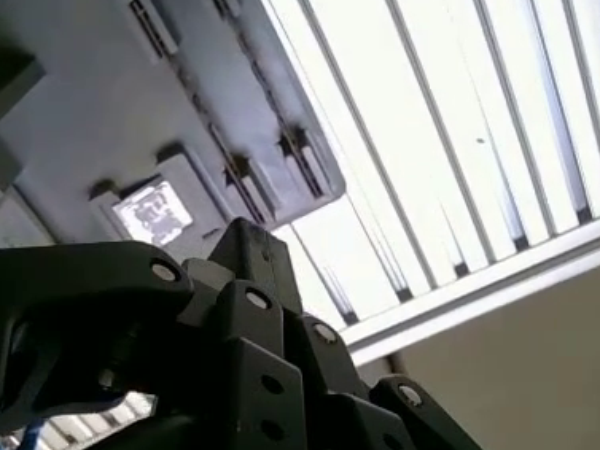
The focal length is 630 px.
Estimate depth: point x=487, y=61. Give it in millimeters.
362 mm
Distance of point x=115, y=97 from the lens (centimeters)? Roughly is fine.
34 cm
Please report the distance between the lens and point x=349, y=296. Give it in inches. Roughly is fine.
17 in
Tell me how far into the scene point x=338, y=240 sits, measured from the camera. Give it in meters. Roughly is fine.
0.40 m
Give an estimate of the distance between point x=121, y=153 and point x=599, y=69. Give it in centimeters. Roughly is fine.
27 cm
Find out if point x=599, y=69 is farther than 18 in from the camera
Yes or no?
No
